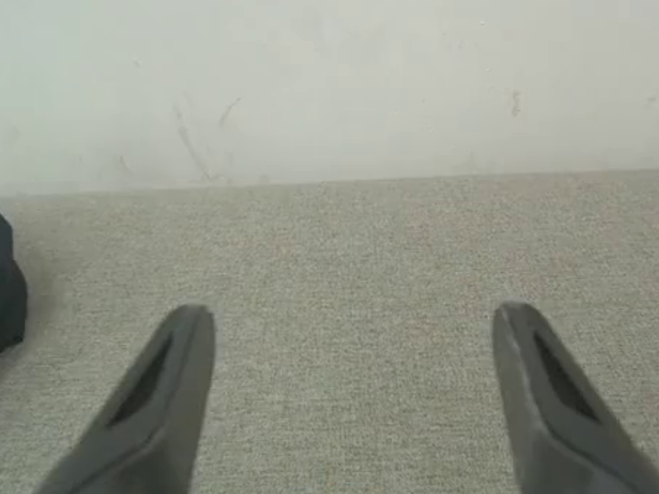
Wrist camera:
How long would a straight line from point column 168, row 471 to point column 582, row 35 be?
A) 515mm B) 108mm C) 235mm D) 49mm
A)
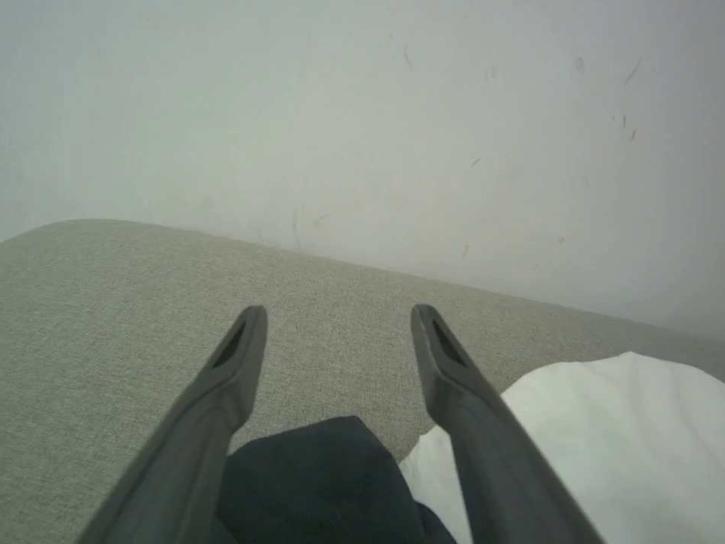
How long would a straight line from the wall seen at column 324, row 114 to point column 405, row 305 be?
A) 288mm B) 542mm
A)
